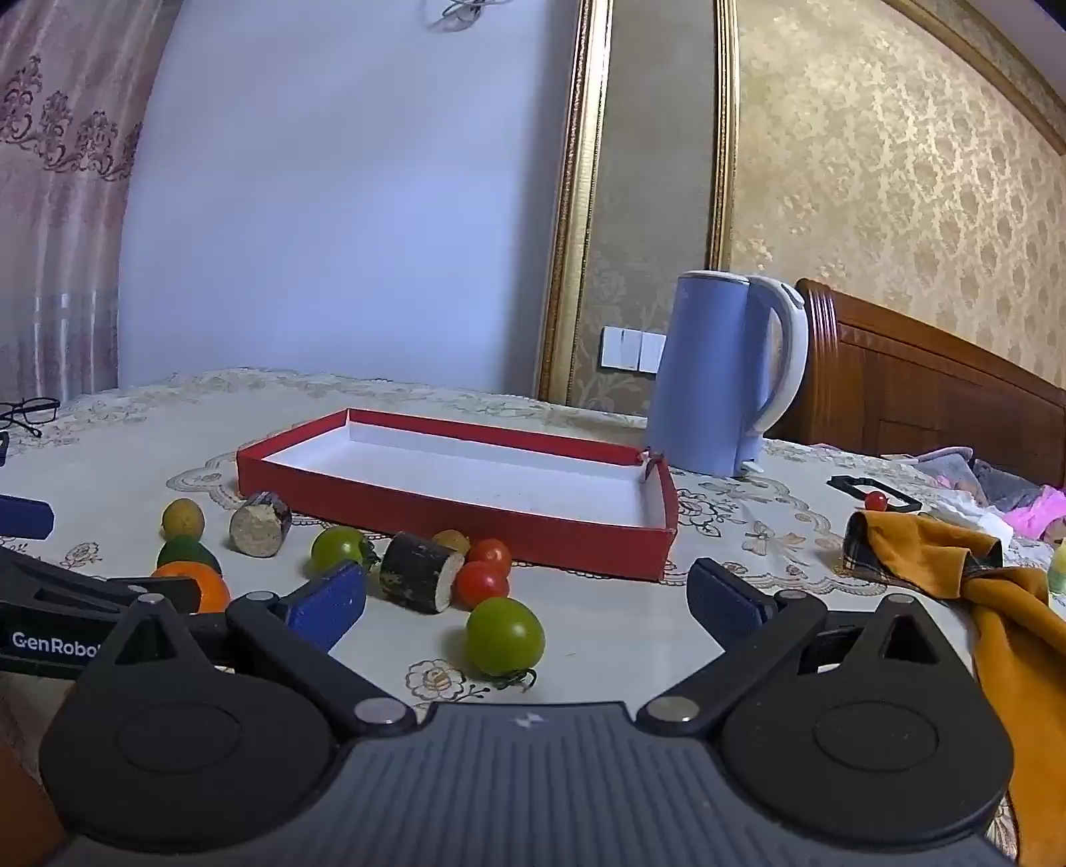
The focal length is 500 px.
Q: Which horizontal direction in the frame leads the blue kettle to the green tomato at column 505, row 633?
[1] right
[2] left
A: [2] left
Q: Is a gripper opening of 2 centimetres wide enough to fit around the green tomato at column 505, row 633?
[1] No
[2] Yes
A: [1] No
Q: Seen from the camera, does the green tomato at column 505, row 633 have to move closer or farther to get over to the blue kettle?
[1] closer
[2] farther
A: [2] farther
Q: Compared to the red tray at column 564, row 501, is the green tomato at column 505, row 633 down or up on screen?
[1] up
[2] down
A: [2] down
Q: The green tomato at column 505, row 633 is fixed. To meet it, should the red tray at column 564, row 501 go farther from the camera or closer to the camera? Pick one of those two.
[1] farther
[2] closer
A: [2] closer
